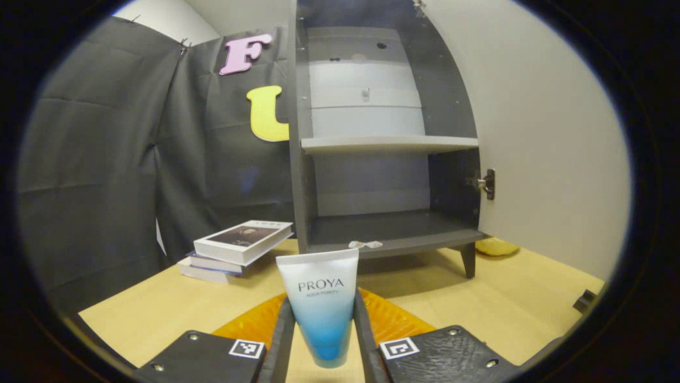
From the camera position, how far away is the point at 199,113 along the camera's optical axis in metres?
0.798

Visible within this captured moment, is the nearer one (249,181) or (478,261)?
(478,261)

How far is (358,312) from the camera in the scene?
107mm

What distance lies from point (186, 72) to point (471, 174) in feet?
4.755

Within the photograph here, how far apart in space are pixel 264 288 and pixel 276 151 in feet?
2.082

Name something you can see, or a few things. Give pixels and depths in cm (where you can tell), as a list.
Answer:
- door (552, 154)
- wooden table (181, 305): 28.5 cm
- dark cabinet (384, 118): 63.8 cm

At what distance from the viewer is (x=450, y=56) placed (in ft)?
1.176

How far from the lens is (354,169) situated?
60.7 cm

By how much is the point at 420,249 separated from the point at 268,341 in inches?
12.70

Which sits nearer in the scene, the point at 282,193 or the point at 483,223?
the point at 483,223

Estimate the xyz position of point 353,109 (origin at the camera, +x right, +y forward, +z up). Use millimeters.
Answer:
(49, 632, 308)

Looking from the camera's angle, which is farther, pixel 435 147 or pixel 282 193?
pixel 282 193

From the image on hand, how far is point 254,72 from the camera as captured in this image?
843 millimetres

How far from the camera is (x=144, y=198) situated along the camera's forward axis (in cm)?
62.5

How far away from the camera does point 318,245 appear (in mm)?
367

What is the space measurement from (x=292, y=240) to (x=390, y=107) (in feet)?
2.232

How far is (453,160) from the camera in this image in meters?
0.472

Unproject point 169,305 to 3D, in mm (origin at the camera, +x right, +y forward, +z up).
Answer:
(-369, 269, -295)
